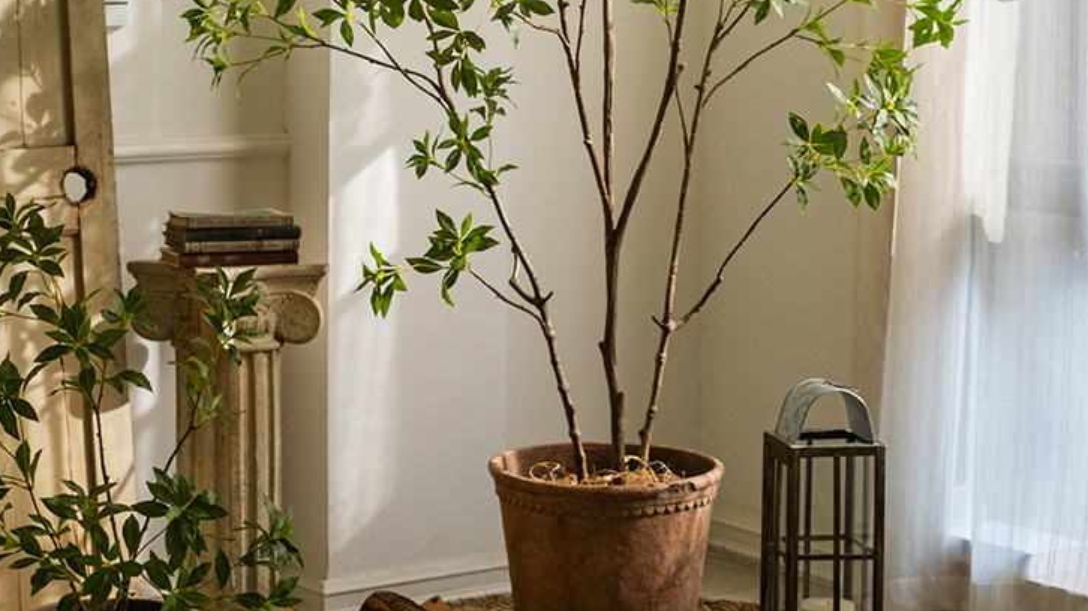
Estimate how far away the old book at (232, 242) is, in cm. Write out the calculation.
Edge pixels: (165, 242), (299, 239)
Actual size ≈ 25.8 cm
Size in the image = √((299 − 165)² + (242 − 239)²) = 134 px
Focal length ≈ 1630 px
Distance from the camera = focal length × actual size ÷ size in the image = 1630 × 25.8 ÷ 134 = 313.8 cm
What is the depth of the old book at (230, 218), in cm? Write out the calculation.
Edge pixels: (167, 220), (292, 216)
Actual size ≈ 24.2 cm
Size in the image = √((292 − 167)² + (220 − 216)²) = 125 px
Distance from the camera = focal length × actual size ÷ size in the image = 1630 × 24.2 ÷ 125 = 315.6 cm
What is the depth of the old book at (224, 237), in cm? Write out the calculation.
Edge pixels: (164, 239), (299, 238)
Actual size ≈ 26.0 cm
Size in the image = √((299 − 164)² + (239 − 238)²) = 135 px
Distance from the camera = focal length × actual size ÷ size in the image = 1630 × 26.0 ÷ 135 = 313.9 cm
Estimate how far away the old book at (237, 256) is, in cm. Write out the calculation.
Edge pixels: (161, 257), (298, 259)
Actual size ≈ 26.6 cm
Size in the image = √((298 − 161)² + (259 − 257)²) = 137 px
Distance from the camera = focal length × actual size ÷ size in the image = 1630 × 26.6 ÷ 137 = 316.5 cm
